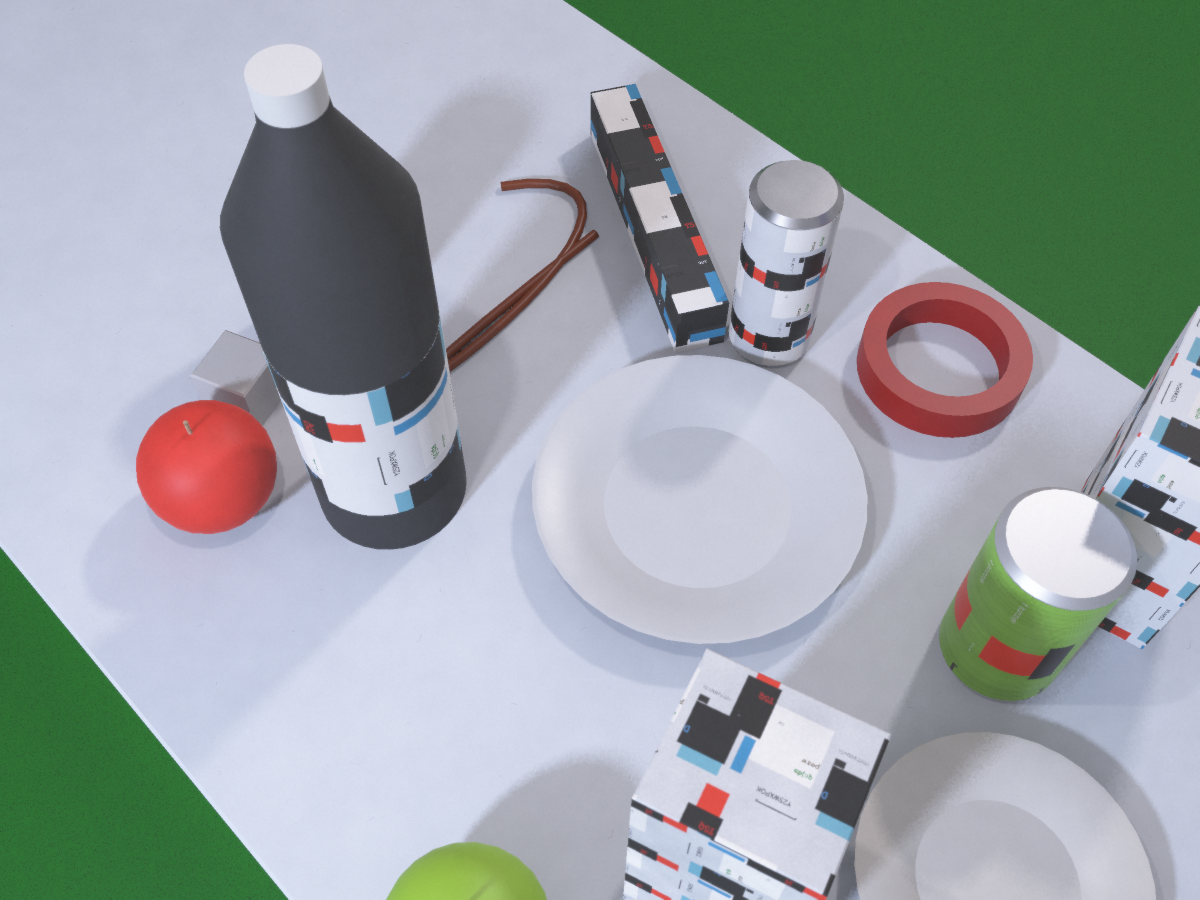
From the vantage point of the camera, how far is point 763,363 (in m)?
0.78

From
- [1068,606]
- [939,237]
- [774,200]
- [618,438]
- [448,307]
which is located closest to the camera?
[1068,606]

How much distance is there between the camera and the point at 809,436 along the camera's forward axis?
2.436ft

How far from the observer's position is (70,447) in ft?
2.47

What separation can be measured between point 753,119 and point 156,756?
4.630ft

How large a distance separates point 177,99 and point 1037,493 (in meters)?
0.68

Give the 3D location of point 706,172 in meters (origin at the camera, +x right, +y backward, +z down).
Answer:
(0.076, -0.882, -0.198)

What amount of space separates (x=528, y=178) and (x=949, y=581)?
0.40m

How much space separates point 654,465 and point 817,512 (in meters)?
0.10

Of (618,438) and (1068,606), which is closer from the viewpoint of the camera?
(1068,606)

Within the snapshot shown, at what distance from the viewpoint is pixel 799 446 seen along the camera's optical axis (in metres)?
0.74

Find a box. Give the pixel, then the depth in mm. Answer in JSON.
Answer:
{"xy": [658, 220], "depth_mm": 801}

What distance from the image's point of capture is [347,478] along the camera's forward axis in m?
0.65

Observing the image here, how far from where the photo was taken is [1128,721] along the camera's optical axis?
2.173 feet

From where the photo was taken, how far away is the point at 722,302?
0.76 meters

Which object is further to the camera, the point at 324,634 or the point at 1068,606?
the point at 324,634

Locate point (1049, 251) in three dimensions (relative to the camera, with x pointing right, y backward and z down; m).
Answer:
(0.729, -2.004, -0.322)

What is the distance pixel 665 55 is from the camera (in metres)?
2.26
